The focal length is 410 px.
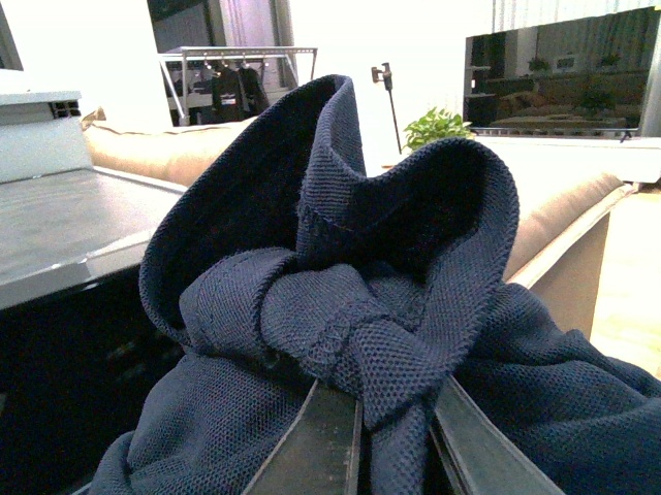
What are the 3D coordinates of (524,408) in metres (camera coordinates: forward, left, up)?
(0.091, -0.043, -0.034)

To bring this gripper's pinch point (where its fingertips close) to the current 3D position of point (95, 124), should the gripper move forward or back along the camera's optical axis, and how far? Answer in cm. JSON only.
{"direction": "forward", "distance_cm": 101.5}

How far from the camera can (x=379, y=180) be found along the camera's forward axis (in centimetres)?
7.7

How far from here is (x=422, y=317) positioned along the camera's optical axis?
77 mm

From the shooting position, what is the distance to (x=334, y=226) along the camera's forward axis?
8.5cm

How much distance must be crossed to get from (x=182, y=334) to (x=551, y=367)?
92 mm

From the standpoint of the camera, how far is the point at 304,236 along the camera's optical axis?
0.089 meters

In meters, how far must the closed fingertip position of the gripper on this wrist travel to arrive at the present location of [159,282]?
0.057

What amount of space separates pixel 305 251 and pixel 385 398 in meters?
0.039

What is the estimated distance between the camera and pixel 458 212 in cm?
8.1

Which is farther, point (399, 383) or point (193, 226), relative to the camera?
point (193, 226)

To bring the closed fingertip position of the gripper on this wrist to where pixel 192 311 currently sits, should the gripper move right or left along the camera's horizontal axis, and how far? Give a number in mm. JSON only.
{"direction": "left", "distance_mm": 43}

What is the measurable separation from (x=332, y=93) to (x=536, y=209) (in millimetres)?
691

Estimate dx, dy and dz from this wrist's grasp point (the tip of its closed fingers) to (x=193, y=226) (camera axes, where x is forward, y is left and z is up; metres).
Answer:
(0.008, 0.047, 0.026)

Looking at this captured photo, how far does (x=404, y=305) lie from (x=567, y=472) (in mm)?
51

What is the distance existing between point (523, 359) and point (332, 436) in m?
0.056

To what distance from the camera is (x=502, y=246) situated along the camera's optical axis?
0.071 metres

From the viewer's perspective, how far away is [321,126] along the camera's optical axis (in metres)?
0.085

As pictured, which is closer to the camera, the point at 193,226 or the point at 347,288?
the point at 347,288

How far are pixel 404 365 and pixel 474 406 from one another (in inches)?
0.58

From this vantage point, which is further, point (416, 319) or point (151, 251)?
point (151, 251)

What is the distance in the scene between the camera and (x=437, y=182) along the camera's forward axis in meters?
0.080

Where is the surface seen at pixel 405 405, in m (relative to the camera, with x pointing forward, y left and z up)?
(0.063, -0.012, -0.023)

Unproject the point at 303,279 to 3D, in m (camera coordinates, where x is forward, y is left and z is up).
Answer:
(0.084, 0.005, -0.005)

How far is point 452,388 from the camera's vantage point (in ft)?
0.229
